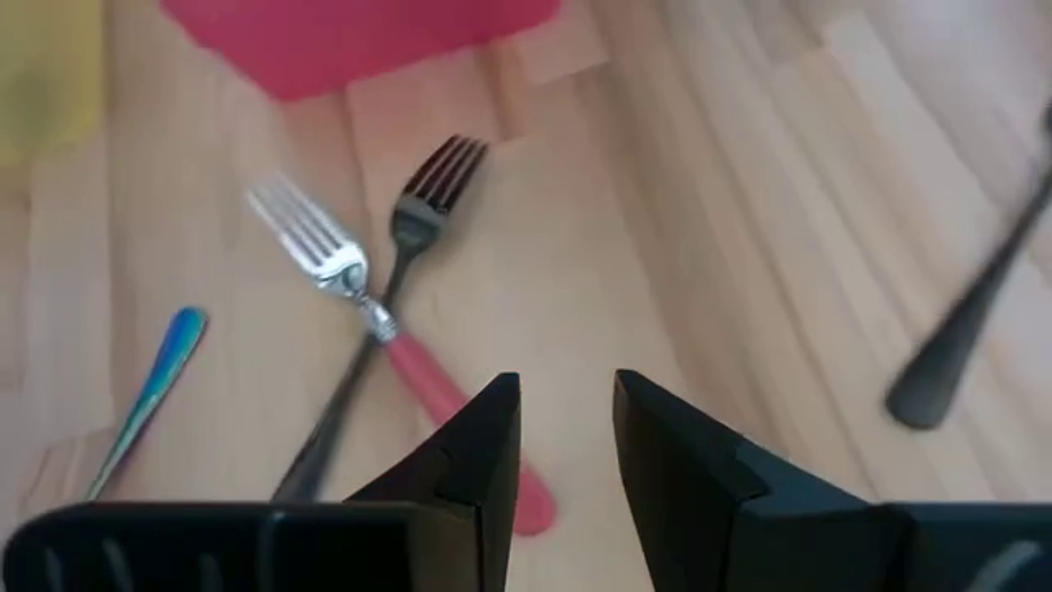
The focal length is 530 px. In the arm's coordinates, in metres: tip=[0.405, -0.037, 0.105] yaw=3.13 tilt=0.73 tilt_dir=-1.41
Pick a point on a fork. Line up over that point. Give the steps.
Fork: at (322, 247)
Going straight down, the gripper lands at: (589, 440)
Gap right in the picture ≈ -0.122 m
Gap up in the picture ≈ 0.089 m
Picture right, in the arm's axes = (cos(yaw), sin(yaw)) = (cos(3.13), sin(3.13)) = (-1.000, 0.012)
Picture up, in the arm's axes = (-sin(yaw), cos(yaw)) = (-0.012, -1.000)
Move = gap right × picture right + gap up × picture up = -0.122 × (-1.000, 0.012) + 0.089 × (-0.012, -1.000) = (0.121, -0.090) m
Target = tip + move = (0.405, -0.037) + (0.121, -0.090) = (0.526, -0.127) m
Distance to move = √(0.121² + (-0.090)²) = 0.151 m
Lined up before moving (within 0.02 m)? 0.151 ≥ 0.02, so no
